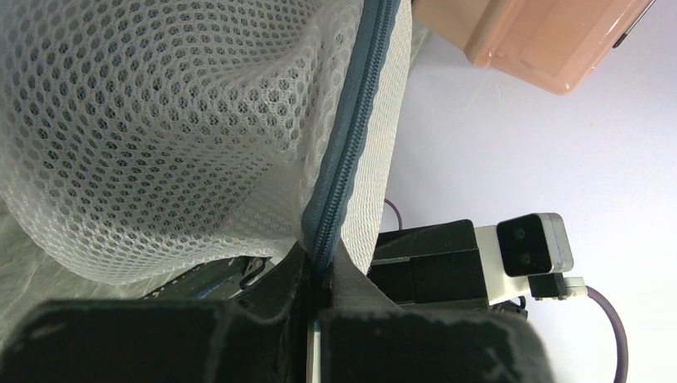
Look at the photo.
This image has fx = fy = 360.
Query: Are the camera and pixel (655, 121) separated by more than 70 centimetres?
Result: No.
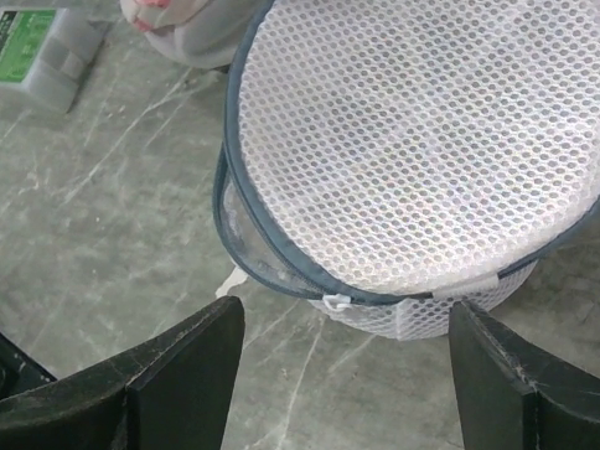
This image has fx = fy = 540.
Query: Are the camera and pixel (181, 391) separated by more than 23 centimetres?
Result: No.
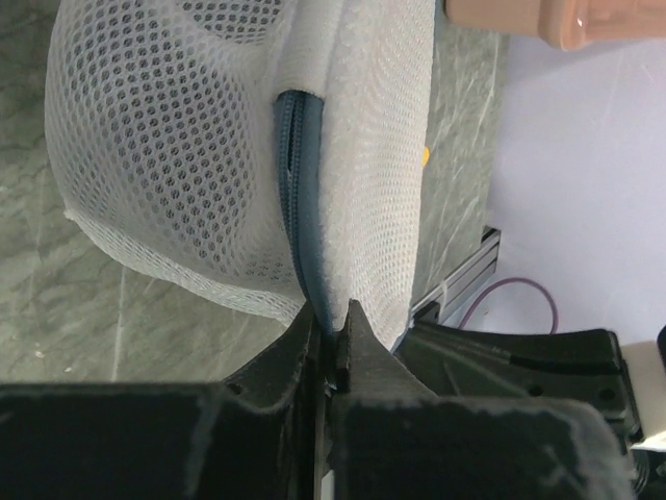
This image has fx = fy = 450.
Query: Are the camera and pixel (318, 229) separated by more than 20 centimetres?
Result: No.
